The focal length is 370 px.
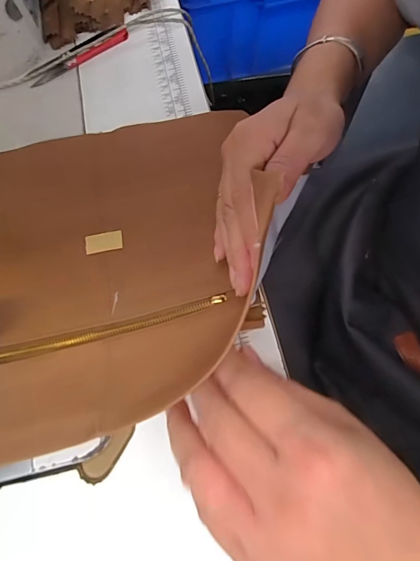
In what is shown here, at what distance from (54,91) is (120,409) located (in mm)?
295

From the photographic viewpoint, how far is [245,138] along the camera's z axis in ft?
0.713

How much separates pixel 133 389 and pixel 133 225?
0.118 m

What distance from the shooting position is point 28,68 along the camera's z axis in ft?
1.082

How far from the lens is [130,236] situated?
0.915ft

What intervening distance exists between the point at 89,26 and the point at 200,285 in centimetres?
28.8

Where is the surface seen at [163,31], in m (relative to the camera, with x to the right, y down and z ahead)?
(-0.047, -0.246, 0.336)

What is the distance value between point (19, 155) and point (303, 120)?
0.789 feet

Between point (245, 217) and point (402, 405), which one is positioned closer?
point (245, 217)

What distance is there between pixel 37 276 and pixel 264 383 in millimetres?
186

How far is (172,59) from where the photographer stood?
329mm

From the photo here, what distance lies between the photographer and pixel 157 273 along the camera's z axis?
0.884 feet

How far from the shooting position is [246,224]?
0.216 metres

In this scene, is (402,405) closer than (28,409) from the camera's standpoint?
No

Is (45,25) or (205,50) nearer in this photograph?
(45,25)

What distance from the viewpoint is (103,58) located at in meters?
0.335

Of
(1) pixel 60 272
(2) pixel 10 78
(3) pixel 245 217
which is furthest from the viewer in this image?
(2) pixel 10 78

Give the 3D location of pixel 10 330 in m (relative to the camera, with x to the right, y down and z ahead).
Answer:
(-0.138, 0.032, 0.265)

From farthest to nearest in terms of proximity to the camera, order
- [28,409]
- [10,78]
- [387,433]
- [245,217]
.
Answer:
[387,433] > [10,78] > [28,409] > [245,217]

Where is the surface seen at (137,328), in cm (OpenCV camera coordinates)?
(-4.9, 2.9, 25.5)

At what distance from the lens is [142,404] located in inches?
8.50

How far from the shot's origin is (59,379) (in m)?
0.248

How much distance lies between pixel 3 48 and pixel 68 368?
0.919 ft
